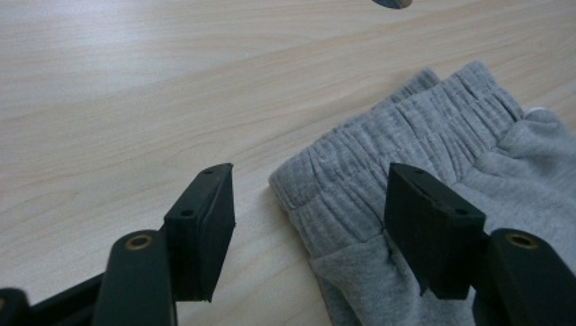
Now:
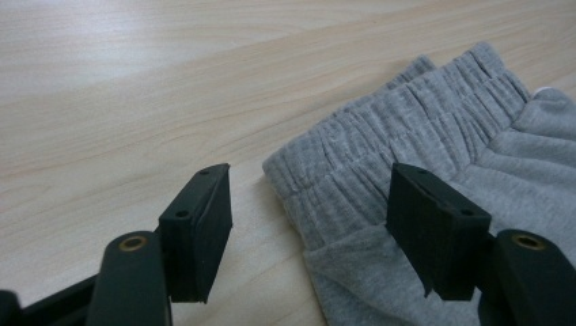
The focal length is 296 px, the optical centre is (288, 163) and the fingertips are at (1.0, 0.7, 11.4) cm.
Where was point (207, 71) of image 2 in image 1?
[221, 80]
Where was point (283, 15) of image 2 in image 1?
[292, 25]
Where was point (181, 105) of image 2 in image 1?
[197, 114]
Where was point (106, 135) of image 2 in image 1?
[128, 143]
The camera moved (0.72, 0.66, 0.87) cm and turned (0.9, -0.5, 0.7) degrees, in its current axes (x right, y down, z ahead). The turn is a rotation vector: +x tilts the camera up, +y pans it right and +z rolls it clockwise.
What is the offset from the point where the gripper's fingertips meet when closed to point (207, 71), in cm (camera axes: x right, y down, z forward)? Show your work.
Match in image 1: (221, 80)
Lens distortion: small
Corrected for the turn = (221, 80) rotated by (-0.9, 0.5, -0.7) degrees = (223, 86)
Disparity in x = 223 - 207 = 16 px
Pixels from centre = 223 - 288 = -65 px
Depth = (focal length * move right - pixels from centre * move ahead) / disparity = (296 * 0.72 - (-65) * 0.87) / 16 = (213.12 - (-56.55)) / 16 = 269.67 / 16 = 16.9 cm
Right of the camera = (x - centre x) * depth / focal length = (207 - 288) * 16.9 / 296 = -4.6 cm
Down from the camera = (y - centre y) * depth / focal length = (71 - 163) * 16.9 / 296 = -5.3 cm
From the fingertips = (right, down, depth) - fingertips = (-4.6, -5.3, 16.9) - (1.0, 0.7, 11.4) = (-5.6, -6.0, 5.5) cm
Would closing now pinch that exact spot? no
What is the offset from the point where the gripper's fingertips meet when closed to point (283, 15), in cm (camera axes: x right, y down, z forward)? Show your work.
Match in image 1: (292, 25)
Lens distortion: small
Corrected for the turn = (292, 25) rotated by (-0.9, 0.5, -0.7) degrees = (293, 31)
Disparity in y = 31 - 15 = 16 px
Pixels from centre = 31 - 163 = -132 px
Depth = (focal length * move down - pixels from centre * move ahead) / disparity = (296 * 0.66 - (-132) * 0.87) / 16 = (195.36 - (-114.84)) / 16 = 310.2 / 16 = 19.4 cm
Right of the camera = (x - centre x) * depth / focal length = (283 - 288) * 19.4 / 296 = -0.3 cm
Down from the camera = (y - centre y) * depth / focal length = (15 - 163) * 19.4 / 296 = -9.7 cm
From the fingertips = (right, down, depth) - fingertips = (-0.3, -9.7, 19.4) - (1.0, 0.7, 11.4) = (-1.3, -10.4, 8.0) cm
Would closing now pinch that exact spot? no
